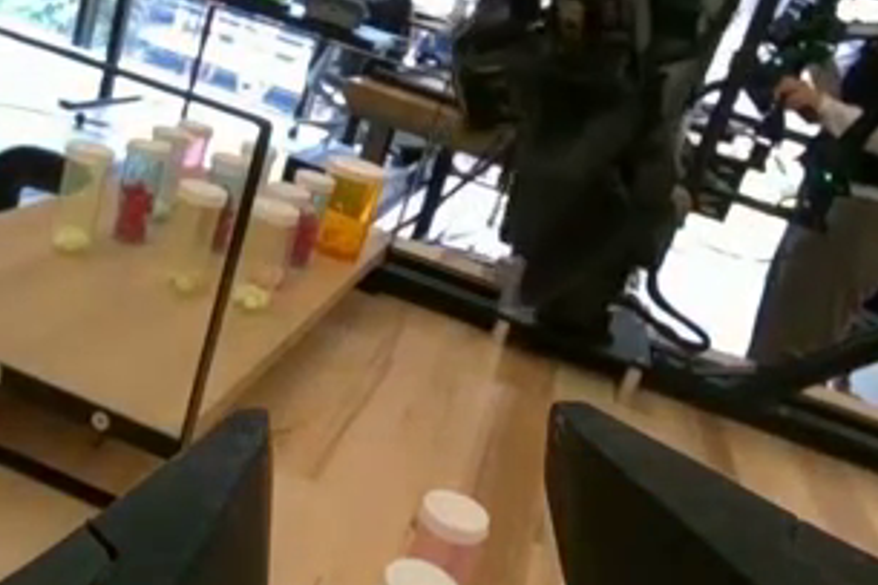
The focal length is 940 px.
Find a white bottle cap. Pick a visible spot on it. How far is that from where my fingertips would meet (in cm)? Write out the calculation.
Where the fingertips would meet: pixel (409, 450), depth: about 11.0 cm
White bottle cap: pixel (450, 517), depth: about 35.9 cm
Forward = object depth - fingertip depth = 35.9 - 11.0 = 24.9 cm
Right of the fingertips: about 3.9 cm
Down from the fingertips: about 6.9 cm
Distance = sqrt(forward^2 + right^2 + down^2) = sqrt(24.9^2 + 3.9^2 + 6.9^2) = 26.1 cm
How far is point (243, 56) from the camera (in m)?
3.546
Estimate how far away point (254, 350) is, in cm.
49.2
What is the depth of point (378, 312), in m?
0.730
